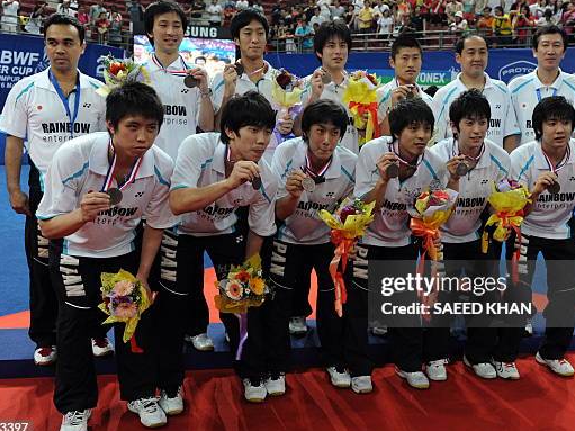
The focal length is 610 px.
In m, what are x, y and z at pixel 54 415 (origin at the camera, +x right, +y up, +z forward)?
(-1.13, -0.97, 3.00)

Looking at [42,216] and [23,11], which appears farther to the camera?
[23,11]

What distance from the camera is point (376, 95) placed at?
12.0 feet

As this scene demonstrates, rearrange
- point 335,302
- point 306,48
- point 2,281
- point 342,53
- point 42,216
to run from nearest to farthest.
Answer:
point 42,216
point 335,302
point 342,53
point 2,281
point 306,48

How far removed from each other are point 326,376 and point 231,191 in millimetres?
1261

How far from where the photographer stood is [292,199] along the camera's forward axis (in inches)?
121

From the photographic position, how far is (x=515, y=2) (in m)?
14.3

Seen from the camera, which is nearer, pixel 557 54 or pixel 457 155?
pixel 457 155

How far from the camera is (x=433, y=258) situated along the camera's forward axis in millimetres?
3132

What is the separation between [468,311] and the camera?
362 centimetres

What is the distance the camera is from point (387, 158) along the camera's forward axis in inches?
115

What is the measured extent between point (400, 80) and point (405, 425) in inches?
86.1

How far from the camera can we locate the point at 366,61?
13691 mm

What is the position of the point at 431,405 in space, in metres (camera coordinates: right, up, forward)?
(0.75, -0.99, 3.15)

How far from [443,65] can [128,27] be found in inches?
419

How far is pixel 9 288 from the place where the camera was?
4.92 metres

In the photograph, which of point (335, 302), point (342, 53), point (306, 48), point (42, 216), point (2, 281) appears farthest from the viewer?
point (306, 48)

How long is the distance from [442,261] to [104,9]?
54.7 feet

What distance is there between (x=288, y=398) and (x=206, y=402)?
1.40ft

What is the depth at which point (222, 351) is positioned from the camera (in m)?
3.53

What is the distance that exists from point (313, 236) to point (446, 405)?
3.68 feet

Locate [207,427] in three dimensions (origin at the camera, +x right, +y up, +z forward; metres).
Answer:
(-0.38, -1.01, 2.93)
